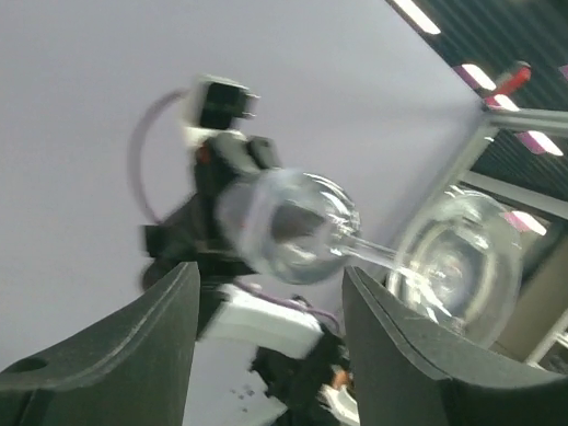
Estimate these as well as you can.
The point at (511, 193) is more remote from the camera than the point at (149, 53) by 181.6 inches.
The point at (279, 338) appears at a camera distance of 22.4 inches.
In the real scene, the point at (149, 53) and the point at (545, 117) are separated by 27.8 inches, point to point.
The camera sees the point at (545, 117) at a depth of 33.4 inches.
Seen from the camera, the point at (546, 116) lies further off than the point at (229, 94) by about 16.9 inches.
The image puts the point at (185, 77) at a depth of 31.8 inches.
Measured point to point, the point at (229, 94) and the point at (279, 338) are 11.9 inches apart.
